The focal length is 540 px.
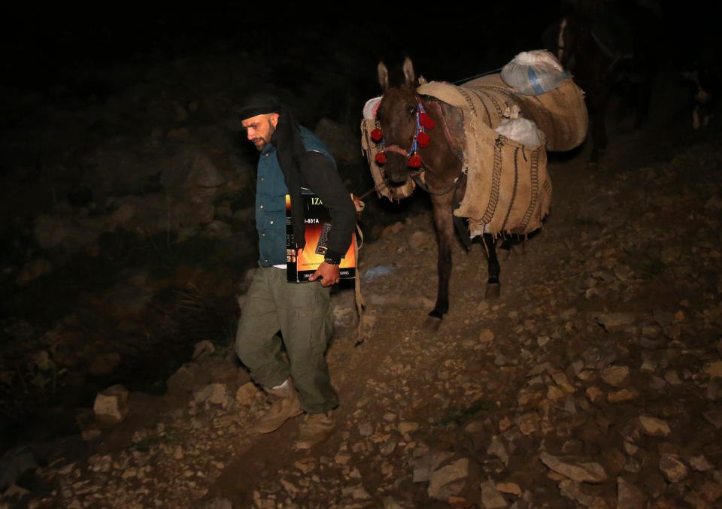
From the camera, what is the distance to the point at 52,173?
28.1 feet

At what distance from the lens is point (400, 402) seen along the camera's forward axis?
412 centimetres

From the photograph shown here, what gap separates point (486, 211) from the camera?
179 inches

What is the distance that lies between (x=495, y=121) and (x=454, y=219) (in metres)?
0.91

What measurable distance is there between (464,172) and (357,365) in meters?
1.89

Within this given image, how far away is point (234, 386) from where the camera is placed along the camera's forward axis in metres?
4.61

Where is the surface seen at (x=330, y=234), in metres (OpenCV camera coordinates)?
(-0.18, -0.12, 3.18)

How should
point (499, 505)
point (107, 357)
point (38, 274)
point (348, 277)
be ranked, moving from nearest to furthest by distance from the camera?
point (499, 505) → point (348, 277) → point (107, 357) → point (38, 274)

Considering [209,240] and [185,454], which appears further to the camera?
[209,240]

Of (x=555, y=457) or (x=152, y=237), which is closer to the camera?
(x=555, y=457)

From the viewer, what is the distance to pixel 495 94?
5.00 metres

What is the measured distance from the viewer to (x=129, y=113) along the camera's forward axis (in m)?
10.1

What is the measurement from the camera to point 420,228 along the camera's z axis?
7.02 meters

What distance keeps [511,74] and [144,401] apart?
466 cm

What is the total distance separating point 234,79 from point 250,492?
9631 mm

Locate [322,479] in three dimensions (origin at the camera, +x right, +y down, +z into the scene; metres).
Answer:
(-0.25, 1.47, 3.52)

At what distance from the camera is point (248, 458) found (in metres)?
3.82

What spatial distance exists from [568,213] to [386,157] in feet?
10.9

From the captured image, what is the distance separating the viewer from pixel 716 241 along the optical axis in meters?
4.59

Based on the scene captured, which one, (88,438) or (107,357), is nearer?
(88,438)

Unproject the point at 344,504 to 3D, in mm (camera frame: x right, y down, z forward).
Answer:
(-103, 1519, 3270)

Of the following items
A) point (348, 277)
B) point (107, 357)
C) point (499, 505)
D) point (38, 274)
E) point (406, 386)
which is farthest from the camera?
point (38, 274)

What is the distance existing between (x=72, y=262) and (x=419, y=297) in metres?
4.84
